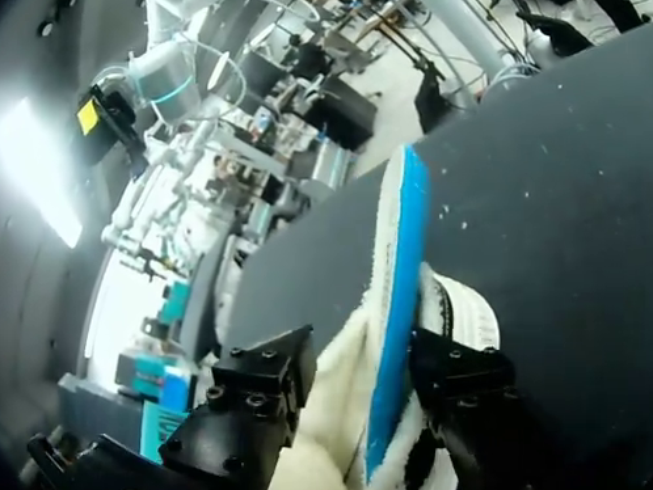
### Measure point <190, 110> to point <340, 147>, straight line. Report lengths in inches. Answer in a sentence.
Going straight from point <190, 110> to point <340, 147> covers 68.7 in.

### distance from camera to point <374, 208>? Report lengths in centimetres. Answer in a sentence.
The camera sees point <374, 208> at a depth of 27.9 cm.

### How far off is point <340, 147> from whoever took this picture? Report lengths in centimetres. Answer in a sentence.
The estimated depth of point <340, 147> from the camera is 210.2 cm.

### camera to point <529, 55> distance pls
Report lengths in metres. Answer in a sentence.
The distance between the lens and point <529, 55> is 0.620 m.

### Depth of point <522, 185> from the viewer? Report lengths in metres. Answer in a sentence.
Point <522, 185> is at a depth of 0.141 m.

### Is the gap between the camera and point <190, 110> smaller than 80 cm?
Yep

